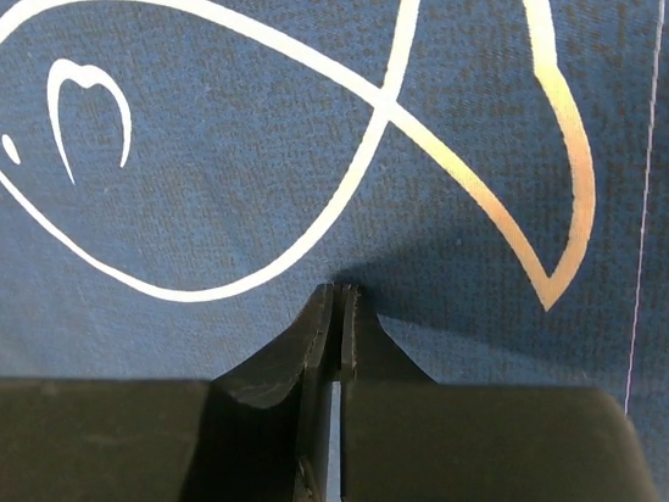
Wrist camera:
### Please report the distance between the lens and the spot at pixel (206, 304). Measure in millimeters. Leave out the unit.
177

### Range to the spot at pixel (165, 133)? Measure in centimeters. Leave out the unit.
14.4

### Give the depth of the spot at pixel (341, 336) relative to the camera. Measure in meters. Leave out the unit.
0.105

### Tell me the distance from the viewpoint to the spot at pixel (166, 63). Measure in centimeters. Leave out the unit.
13.1

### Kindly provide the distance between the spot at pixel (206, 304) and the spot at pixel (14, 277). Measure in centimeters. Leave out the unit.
12.0

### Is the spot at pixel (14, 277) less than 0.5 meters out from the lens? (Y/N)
Y.

